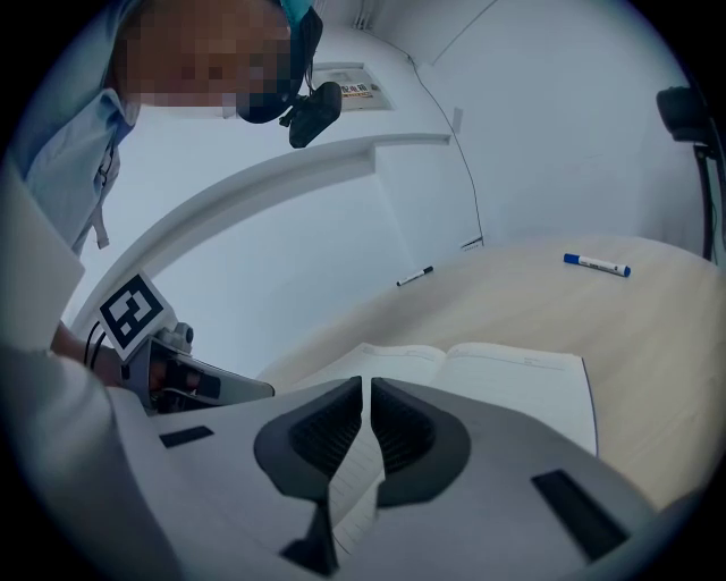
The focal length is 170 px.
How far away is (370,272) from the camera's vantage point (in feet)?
3.33

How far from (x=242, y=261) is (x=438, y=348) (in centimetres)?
94.4

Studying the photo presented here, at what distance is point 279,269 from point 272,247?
0.12 m

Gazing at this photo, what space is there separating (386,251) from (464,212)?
0.68 metres

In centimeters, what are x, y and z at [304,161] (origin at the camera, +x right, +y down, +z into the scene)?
(-34.2, -69.9, 77.9)

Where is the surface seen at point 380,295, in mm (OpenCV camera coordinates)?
(45, 19, 596)

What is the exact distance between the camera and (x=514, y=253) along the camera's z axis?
1.343 ft

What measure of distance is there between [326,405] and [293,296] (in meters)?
0.89

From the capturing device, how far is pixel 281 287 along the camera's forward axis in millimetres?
846

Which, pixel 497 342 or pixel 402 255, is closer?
pixel 497 342

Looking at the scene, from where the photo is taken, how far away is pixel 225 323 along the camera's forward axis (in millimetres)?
748

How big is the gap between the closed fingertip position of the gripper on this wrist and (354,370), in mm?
165

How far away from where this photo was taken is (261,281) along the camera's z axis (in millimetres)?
806

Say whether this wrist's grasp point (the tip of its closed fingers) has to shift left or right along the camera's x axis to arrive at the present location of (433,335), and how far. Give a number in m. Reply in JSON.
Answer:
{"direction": "right", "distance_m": 0.110}

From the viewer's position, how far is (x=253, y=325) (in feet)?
2.64

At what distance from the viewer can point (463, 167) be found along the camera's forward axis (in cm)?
99.2

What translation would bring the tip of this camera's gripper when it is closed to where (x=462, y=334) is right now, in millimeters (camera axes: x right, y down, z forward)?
(142, 10, 118)

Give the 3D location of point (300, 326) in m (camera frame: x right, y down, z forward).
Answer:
(-0.368, 0.196, 0.893)

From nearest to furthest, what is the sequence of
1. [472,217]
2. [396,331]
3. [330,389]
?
1. [330,389]
2. [396,331]
3. [472,217]

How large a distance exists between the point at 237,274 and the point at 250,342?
36.6cm

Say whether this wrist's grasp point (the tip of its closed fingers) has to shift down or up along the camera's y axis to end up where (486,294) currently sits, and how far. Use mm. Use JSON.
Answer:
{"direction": "up", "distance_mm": 45}

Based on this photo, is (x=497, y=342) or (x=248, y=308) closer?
(x=497, y=342)

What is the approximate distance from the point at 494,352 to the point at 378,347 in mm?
178

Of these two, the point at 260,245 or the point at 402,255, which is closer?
the point at 260,245

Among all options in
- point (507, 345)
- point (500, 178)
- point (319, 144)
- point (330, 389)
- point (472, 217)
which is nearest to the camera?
point (330, 389)

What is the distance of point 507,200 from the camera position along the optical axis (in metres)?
0.90

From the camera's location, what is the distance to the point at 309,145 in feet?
2.23
